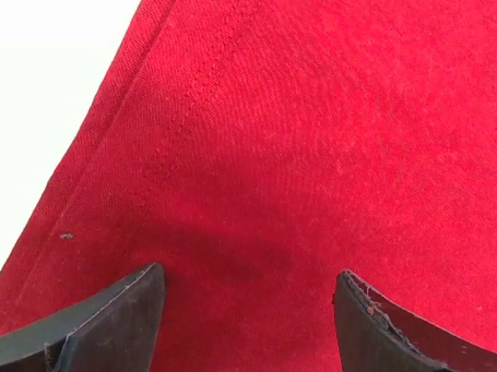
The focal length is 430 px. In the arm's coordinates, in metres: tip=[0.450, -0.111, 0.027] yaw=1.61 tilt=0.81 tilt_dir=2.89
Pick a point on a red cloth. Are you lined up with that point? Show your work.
Red cloth: pixel (300, 121)
Spot straight below the gripper: (238, 269)
Gap right in the picture ≈ 0.024 m
Gap up in the picture ≈ 0.055 m
Picture right, in the arm's axes = (cos(yaw), sin(yaw)) = (cos(1.61), sin(1.61)) = (-0.039, 0.999)
Picture up, in the arm's axes = (-sin(yaw), cos(yaw)) = (-0.999, -0.039)
Move = gap right × picture right + gap up × picture up = 0.024 × (-0.039, 0.999) + 0.055 × (-0.999, -0.039) = (-0.056, 0.022) m
Target = tip + move = (0.450, -0.111) + (-0.056, 0.022) = (0.394, -0.089) m
Distance to move = √((-0.056)² + 0.022²) = 0.060 m
Lined up (within 0.02 m)? 0.060 ≥ 0.02, so no
